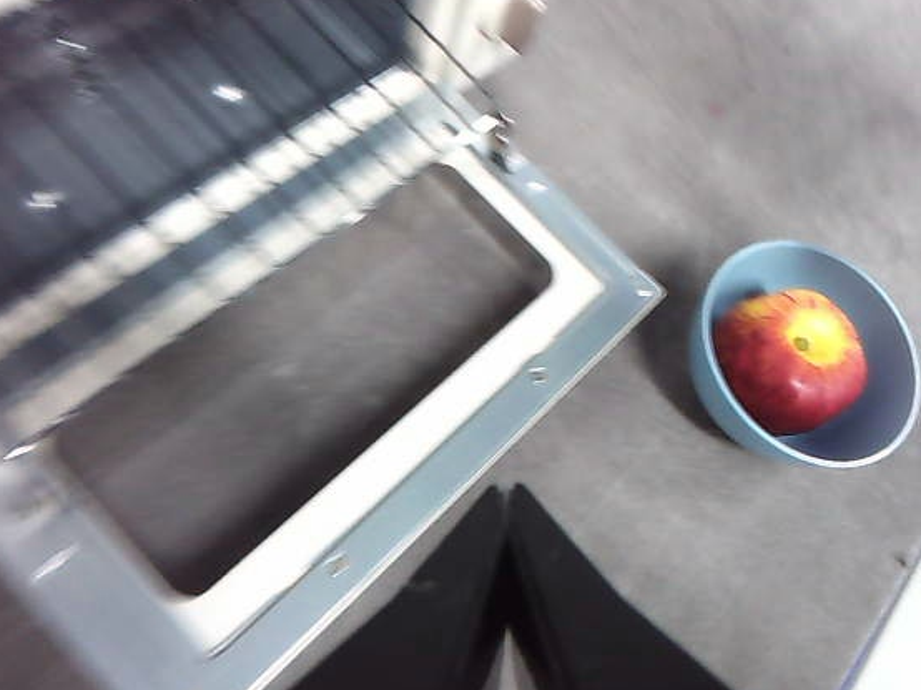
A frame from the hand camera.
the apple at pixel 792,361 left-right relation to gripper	right
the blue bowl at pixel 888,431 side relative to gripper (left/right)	right
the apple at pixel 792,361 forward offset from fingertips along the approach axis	9.1 in
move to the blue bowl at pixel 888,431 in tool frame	7.5 in right, 4.4 in down, 9.2 in forward
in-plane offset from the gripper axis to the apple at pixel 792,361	5.4 in right, 2.9 in down
